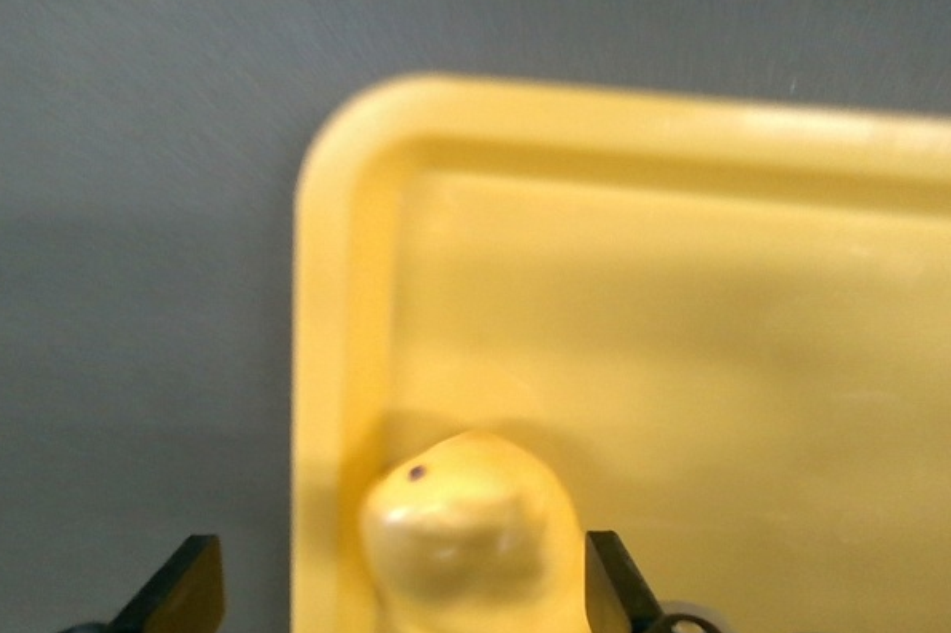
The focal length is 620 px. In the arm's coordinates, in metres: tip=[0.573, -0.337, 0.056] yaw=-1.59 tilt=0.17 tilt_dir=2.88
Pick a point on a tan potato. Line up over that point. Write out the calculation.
Tan potato: at (475, 565)
Where the gripper would land: (411, 535)
Error right in the picture ≈ 0.019 m
Error up in the picture ≈ -0.008 m
Picture right, in the arm's axes = (cos(yaw), sin(yaw)) = (cos(-1.59), sin(-1.59)) = (-0.019, -1.000)
Picture up, in the arm's axes = (-sin(yaw), cos(yaw)) = (1.000, -0.019)
Move = error right × picture right + error up × picture up = 0.019 × (-0.019, -1.000) + (-0.008) × (1.000, -0.019) = (-0.008, -0.019) m
Goal = tip + move = (0.573, -0.337) + (-0.008, -0.019) = (0.565, -0.356) m
Length of the move = √((-0.008)² + (-0.019)²) = 0.021 m
Lined up to begin with (within 0.02 m)? 0.021 ≥ 0.02, so no
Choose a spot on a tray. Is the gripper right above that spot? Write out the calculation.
Tray: at (696, 350)
Where the gripper would land: (411, 535)
Error right in the picture ≈ 0.092 m
Error up in the picture ≈ 0.045 m
Picture right, in the arm's axes = (cos(yaw), sin(yaw)) = (cos(-1.59), sin(-1.59)) = (-0.019, -1.000)
Picture up, in the arm's axes = (-sin(yaw), cos(yaw)) = (1.000, -0.019)
Move = error right × picture right + error up × picture up = 0.092 × (-0.019, -1.000) + 0.045 × (1.000, -0.019) = (0.043, -0.093) m
Goal = tip + move = (0.573, -0.337) + (0.043, -0.093) = (0.616, -0.430) m
Length of the move = √(0.043² + (-0.093)²) = 0.102 m
Lined up (within 0.02 m)? 0.102 ≥ 0.02, so no
